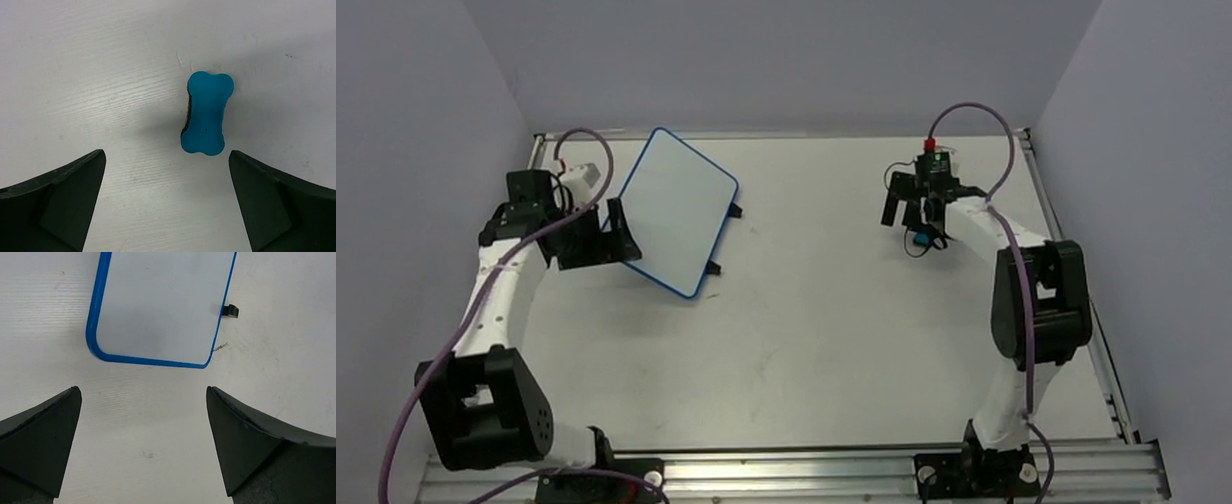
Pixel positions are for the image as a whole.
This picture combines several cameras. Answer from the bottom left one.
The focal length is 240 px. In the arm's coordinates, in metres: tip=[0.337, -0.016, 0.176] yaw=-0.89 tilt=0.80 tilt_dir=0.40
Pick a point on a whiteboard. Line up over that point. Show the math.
Whiteboard: at (162, 291)
Going straight down, the gripper lands at: (115, 362)
Error right in the image ≈ 0.029 m
Error up in the image ≈ 0.073 m
Image right, in the arm's axes = (cos(yaw), sin(yaw)) = (cos(-0.89), sin(-0.89)) = (0.629, -0.777)
Image up, in the arm's axes = (-sin(yaw), cos(yaw)) = (0.777, 0.629)
Move = error right × image right + error up × image up = 0.029 × (0.629, -0.777) + 0.073 × (0.777, 0.629) = (0.075, 0.023) m
New position = tip + move = (0.337, -0.016) + (0.075, 0.023) = (0.412, 0.007) m
Distance to move = √(0.075² + 0.023²) = 0.078 m
Lined up already (within 0.02 m)? 0.078 ≥ 0.02, so no
